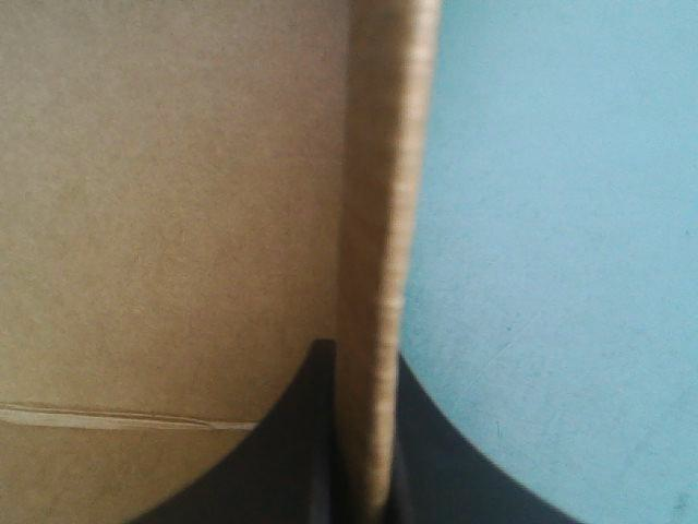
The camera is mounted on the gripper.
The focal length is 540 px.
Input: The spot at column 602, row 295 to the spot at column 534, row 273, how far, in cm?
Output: The 3D distance between the spot at column 602, row 295 and the spot at column 534, row 273 comes to 3.8 centimetres.
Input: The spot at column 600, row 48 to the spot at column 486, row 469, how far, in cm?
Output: The 3D distance between the spot at column 600, row 48 and the spot at column 486, row 469 comes to 34.5 centimetres.
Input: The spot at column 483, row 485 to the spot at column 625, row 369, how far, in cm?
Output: The 3D distance between the spot at column 483, row 485 and the spot at column 625, row 369 comes to 26.8 centimetres.
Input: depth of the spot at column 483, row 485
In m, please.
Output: From where the picture was taken, the spot at column 483, row 485 is about 0.068 metres away.
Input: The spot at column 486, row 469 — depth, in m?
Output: The camera is separated from the spot at column 486, row 469 by 0.073 metres.
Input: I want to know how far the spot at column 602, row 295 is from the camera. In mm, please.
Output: The z-distance from the camera to the spot at column 602, row 295 is 307 millimetres.
